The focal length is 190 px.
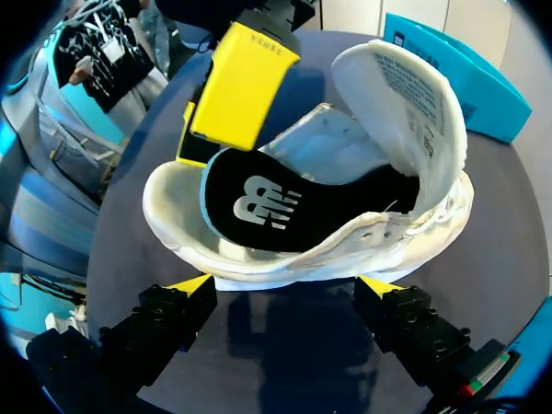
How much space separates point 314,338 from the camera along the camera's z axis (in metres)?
0.144

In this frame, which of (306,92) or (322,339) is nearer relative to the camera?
(322,339)

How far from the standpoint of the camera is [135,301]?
178 millimetres

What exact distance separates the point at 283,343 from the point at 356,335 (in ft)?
0.221

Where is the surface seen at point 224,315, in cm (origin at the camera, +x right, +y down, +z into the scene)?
(-5.1, 10.5, 16.4)

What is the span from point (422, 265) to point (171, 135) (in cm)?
41.3

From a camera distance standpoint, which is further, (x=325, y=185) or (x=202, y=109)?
(x=325, y=185)

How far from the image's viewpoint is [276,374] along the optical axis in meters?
0.131

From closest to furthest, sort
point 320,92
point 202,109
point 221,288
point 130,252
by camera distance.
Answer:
point 202,109 → point 221,288 → point 130,252 → point 320,92

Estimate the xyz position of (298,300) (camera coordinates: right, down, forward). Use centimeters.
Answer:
(2.0, 8.5, 16.1)

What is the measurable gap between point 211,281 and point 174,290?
0.032 metres

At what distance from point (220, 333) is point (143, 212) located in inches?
7.64

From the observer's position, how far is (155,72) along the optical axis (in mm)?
658

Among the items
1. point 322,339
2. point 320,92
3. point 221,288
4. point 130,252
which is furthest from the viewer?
point 320,92

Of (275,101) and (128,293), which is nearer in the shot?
(128,293)

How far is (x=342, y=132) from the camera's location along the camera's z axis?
0.359ft

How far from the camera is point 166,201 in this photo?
0.304ft

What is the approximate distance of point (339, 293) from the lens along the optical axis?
158mm

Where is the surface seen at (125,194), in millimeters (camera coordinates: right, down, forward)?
(-256, -21, 256)

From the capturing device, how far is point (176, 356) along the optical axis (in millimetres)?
146

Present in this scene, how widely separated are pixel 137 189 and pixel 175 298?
0.270 metres

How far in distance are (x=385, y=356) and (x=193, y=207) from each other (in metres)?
0.209

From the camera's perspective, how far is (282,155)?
0.127m
